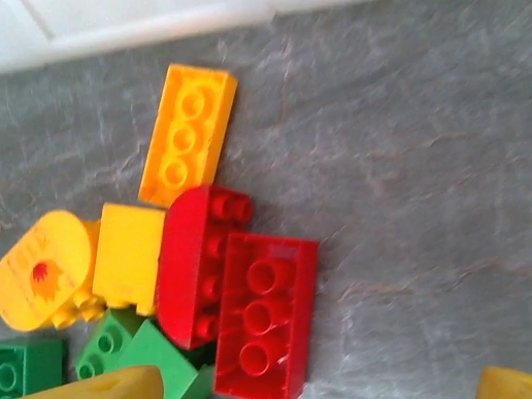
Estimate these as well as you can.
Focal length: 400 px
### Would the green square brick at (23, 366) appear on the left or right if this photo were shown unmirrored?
Left.

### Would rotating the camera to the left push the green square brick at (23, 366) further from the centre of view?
No.

